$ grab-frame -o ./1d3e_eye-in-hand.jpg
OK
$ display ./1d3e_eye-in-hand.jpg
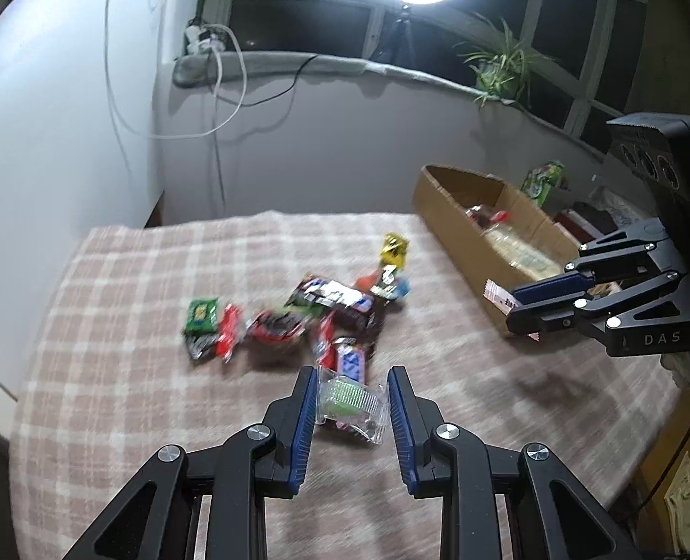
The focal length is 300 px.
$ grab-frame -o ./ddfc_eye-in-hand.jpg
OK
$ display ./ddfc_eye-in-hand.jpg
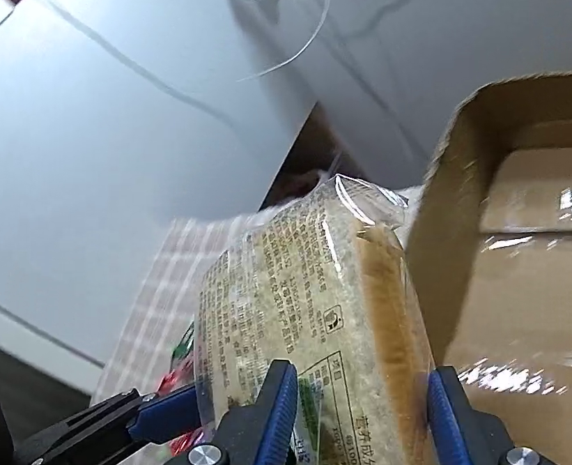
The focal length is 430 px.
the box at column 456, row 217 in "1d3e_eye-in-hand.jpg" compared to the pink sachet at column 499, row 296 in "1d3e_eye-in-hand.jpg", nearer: The pink sachet
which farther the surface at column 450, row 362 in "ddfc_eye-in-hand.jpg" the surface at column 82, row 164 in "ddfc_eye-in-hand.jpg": The surface at column 82, row 164 in "ddfc_eye-in-hand.jpg"
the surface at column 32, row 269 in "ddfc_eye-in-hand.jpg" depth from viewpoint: 46.2 cm
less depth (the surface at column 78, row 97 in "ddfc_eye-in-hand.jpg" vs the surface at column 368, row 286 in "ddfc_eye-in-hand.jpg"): The surface at column 368, row 286 in "ddfc_eye-in-hand.jpg"
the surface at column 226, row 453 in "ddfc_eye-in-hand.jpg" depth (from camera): 7.6 cm
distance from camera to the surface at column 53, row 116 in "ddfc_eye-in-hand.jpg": 48.4 cm
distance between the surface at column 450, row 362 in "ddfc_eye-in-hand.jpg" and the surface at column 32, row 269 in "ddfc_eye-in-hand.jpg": 47.3 cm
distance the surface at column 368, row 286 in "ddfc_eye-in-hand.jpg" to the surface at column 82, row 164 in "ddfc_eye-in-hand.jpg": 50.6 cm
